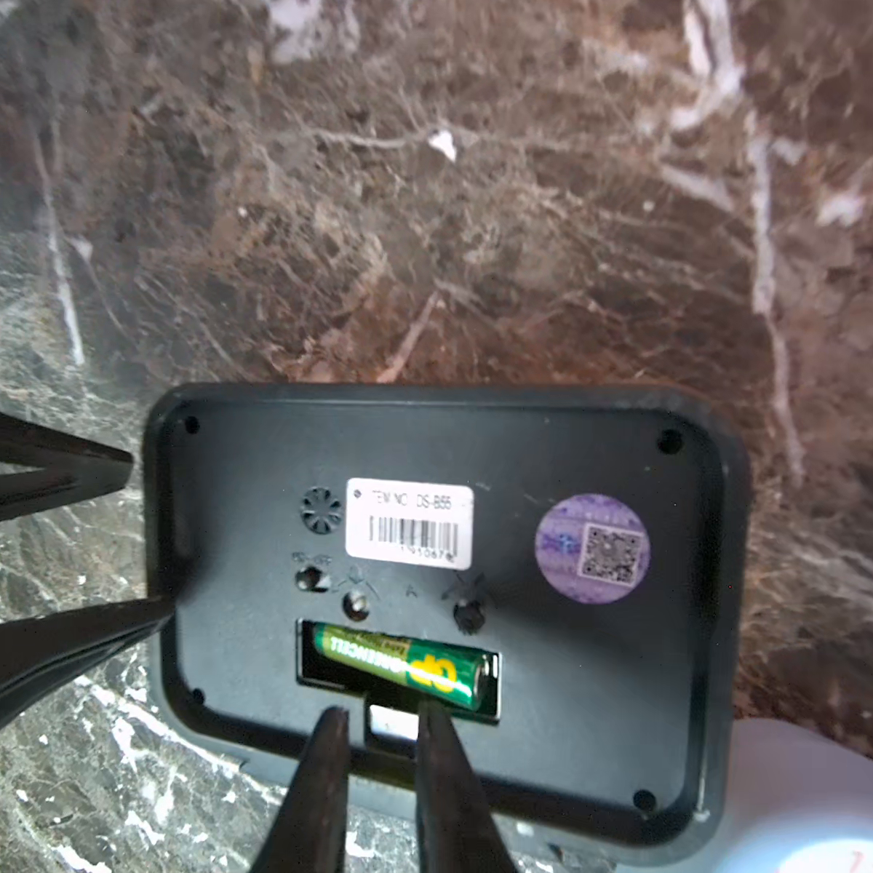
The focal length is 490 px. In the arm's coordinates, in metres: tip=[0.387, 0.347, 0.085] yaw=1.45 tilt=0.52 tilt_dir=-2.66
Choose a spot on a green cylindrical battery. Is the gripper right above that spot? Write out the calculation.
Green cylindrical battery: pixel (439, 668)
Going straight down, the gripper lands at: (409, 674)
Error right in the picture: about 0.007 m
Error up in the picture: about 0.002 m
Picture right, in the arm's axes = (cos(yaw), sin(yaw)) = (cos(1.45), sin(1.45)) = (0.121, 0.993)
Picture up, in the arm's axes = (-sin(yaw), cos(yaw)) = (-0.993, 0.121)
Move = error right * picture right + error up * picture up = 0.007 * (0.121, 0.993) + 0.002 * (-0.993, 0.121) = (-0.001, 0.007) m
Target = tip + move = (0.387, 0.347) + (-0.001, 0.007) = (0.386, 0.354) m
Distance to move = sqrt((-0.001)^2 + 0.007^2) = 0.007 m
Lined up (within 0.02 m)? 0.007 < 0.02, so yes
